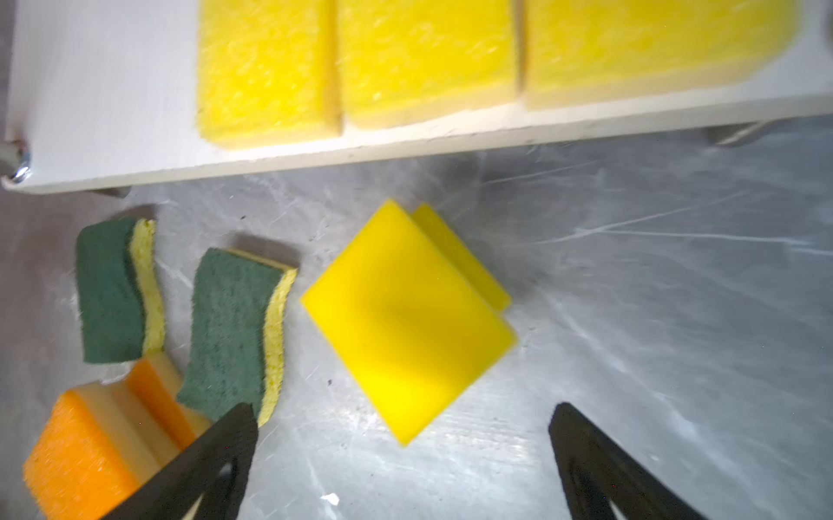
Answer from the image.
<question>Give me the range from the camera to the coarse yellow rectangular foam sponge at x=267, y=92. In inches, please. Reply in plain English.</question>
<answer>The coarse yellow rectangular foam sponge at x=267, y=92 appears at a camera distance of 5.1 inches.</answer>
<question>Give me the range from the camera to the green-topped sponge at x=119, y=298. In inches, please. Reply in plain English.</question>
<answer>The green-topped sponge at x=119, y=298 appears at a camera distance of 9.4 inches.</answer>
<question>teleop check: sideways distance from claw to the coarse yellow rectangular foam sponge at x=267, y=92 in inches? Reply in plain English.</question>
<answer>In the left-right direction, the coarse yellow rectangular foam sponge at x=267, y=92 is displaced from the claw by 2.3 inches left.</answer>
<question>My hand camera: how far up or down to the coarse yellow rectangular foam sponge at x=267, y=92 from my aim in inches? Reply in plain English.</question>
<answer>Aligning the fingers with the coarse yellow rectangular foam sponge at x=267, y=92, as seen in the wrist camera, takes a vertical move of 3.5 inches up.</answer>
